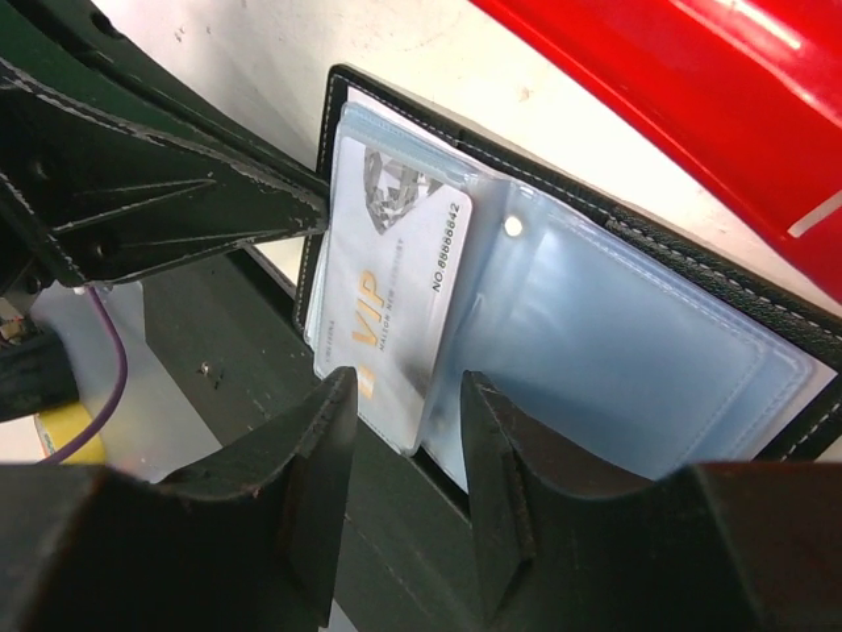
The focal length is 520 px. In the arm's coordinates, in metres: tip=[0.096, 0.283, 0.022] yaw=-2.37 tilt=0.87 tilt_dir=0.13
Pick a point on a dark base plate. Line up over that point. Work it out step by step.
Dark base plate: at (224, 395)
Going straight down, the gripper lands at: (430, 368)
Gap right in the picture: about -0.167 m
Gap up in the picture: about -0.084 m
Picture right, in the arm's axes = (cos(yaw), sin(yaw)) = (cos(-2.37), sin(-2.37)) = (-0.717, -0.697)
Picture up, in the arm's axes = (-sin(yaw), cos(yaw)) = (0.697, -0.717)
Move = gap right * picture right + gap up * picture up = -0.167 * (-0.717, -0.697) + (-0.084) * (0.697, -0.717) = (0.061, 0.177) m
New position = tip + move = (0.096, 0.283) + (0.061, 0.177) = (0.157, 0.460) m
Distance to move = sqrt(0.061^2 + 0.177^2) = 0.187 m
Lined up already (within 0.02 m)? 0.187 >= 0.02, so no
